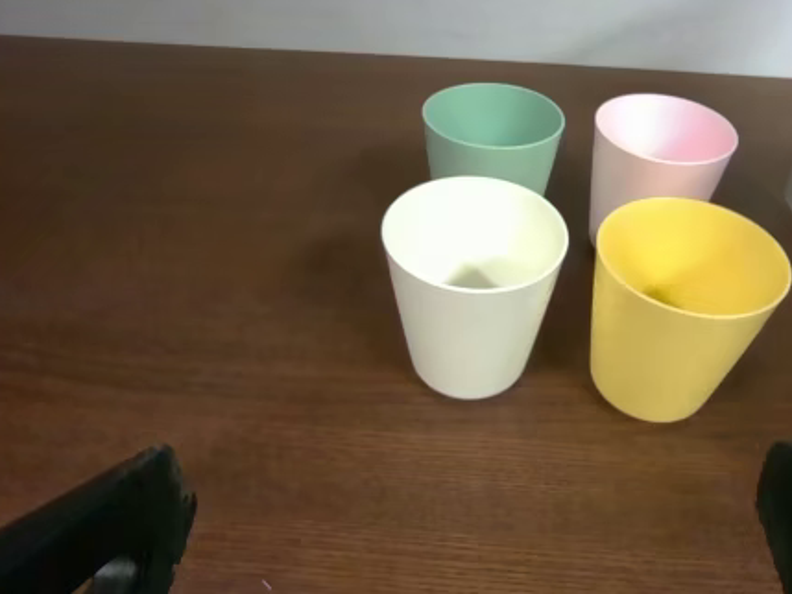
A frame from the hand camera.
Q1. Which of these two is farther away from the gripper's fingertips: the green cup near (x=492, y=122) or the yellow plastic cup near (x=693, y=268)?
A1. The green cup.

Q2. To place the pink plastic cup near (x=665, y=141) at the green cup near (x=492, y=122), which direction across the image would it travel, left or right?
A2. Left.

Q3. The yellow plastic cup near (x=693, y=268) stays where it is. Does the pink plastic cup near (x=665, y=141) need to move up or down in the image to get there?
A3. Down.

